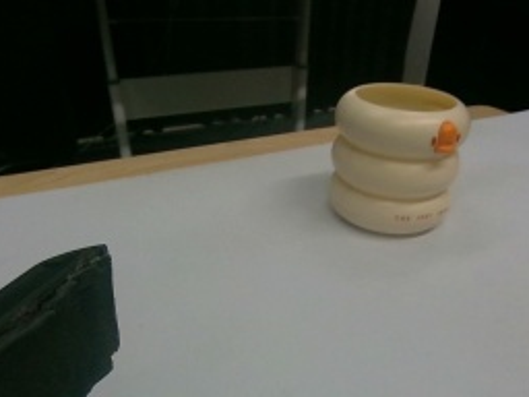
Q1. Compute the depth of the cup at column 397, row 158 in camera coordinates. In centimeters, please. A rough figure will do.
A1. 32 cm

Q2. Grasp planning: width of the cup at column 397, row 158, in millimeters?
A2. 98 mm

